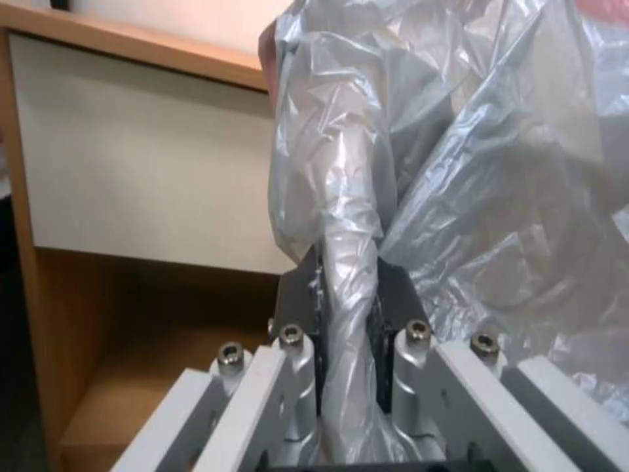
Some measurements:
Point (4, 372) — depth (cm)? Answer: Approximately 47.8cm.
is point (160, 242) more distant from the lens than point (153, 437)
Yes or no? Answer: Yes.
In this picture, how far from the camera is point (173, 190) (cm)? Answer: Approximately 32.5cm.
How far does the camera sit from point (500, 441) (cm)? Answer: Approximately 6.4cm.
So how far is point (4, 372) from point (500, 441) (cm)? Answer: Approximately 66.7cm.
